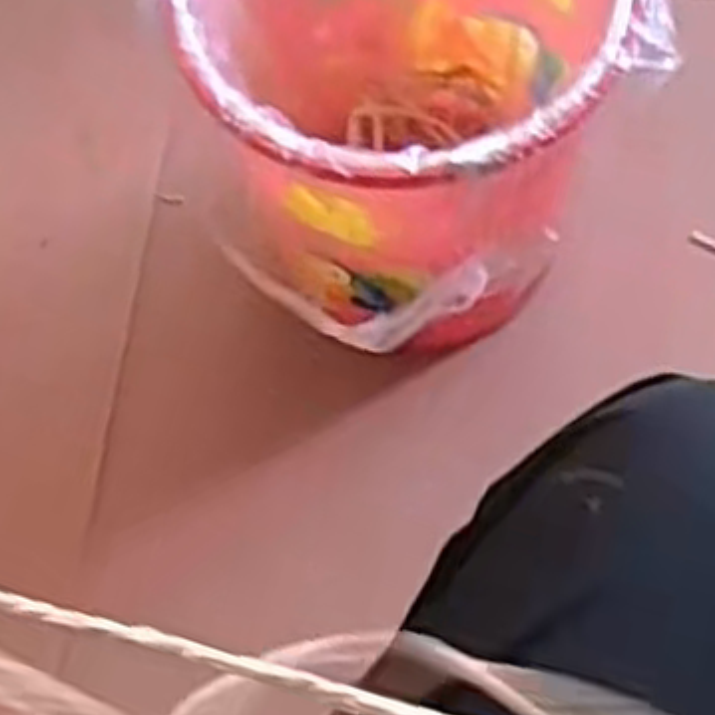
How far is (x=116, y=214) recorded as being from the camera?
975 millimetres

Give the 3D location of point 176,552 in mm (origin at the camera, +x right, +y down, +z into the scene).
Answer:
(-112, 121, 874)

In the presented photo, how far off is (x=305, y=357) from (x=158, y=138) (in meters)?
0.20

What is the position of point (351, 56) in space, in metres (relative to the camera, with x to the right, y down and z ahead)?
(-0.004, -0.204, 0.942)

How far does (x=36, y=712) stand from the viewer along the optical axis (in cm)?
25.6

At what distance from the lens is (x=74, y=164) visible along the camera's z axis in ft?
3.26

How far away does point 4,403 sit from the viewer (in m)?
0.94

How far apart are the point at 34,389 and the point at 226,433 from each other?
13.5 centimetres

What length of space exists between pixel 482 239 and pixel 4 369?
1.241ft

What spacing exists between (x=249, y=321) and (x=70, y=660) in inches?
9.46

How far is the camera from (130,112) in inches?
38.68

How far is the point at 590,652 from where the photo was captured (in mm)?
356

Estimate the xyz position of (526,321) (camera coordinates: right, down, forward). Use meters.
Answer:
(0.110, -0.023, 0.891)

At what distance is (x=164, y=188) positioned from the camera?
3.188 feet

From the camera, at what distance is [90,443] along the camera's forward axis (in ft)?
3.00

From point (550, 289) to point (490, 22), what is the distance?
0.18 m

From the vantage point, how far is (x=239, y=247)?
782mm

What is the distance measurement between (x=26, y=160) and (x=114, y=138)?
67 mm
